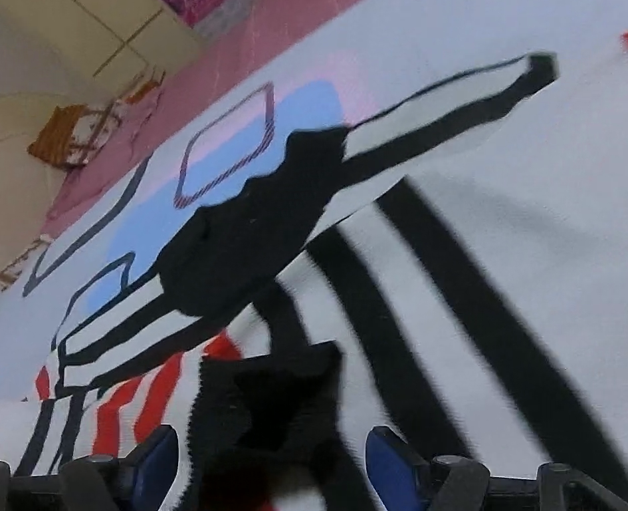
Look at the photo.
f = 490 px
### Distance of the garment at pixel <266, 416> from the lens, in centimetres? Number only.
18.2

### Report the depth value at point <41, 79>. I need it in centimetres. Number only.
202.0

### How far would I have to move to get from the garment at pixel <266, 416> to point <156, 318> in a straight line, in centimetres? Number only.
15.0

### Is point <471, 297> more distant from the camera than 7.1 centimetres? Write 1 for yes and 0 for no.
1

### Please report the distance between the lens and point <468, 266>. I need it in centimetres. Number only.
17.5

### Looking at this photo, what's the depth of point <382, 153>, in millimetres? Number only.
251

